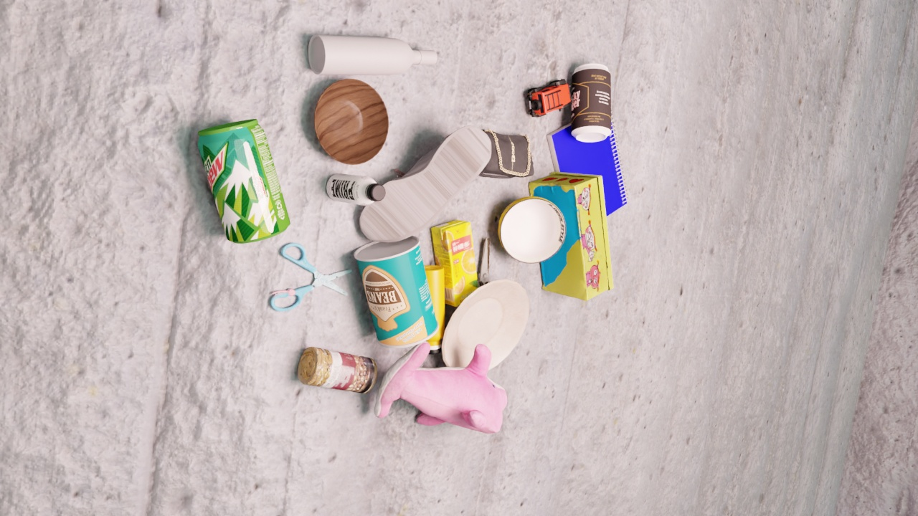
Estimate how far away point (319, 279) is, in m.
0.950
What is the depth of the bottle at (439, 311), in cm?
108.2
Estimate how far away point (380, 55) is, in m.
0.919
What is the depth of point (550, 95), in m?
1.149
